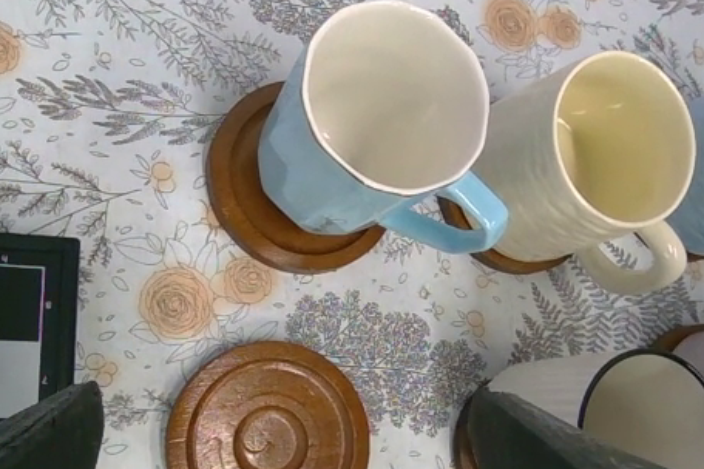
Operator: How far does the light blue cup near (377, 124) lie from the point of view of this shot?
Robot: 0.338 m.
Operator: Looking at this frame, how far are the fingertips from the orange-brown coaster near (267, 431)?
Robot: 0.206 m.
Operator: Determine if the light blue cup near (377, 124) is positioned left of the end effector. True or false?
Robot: False.
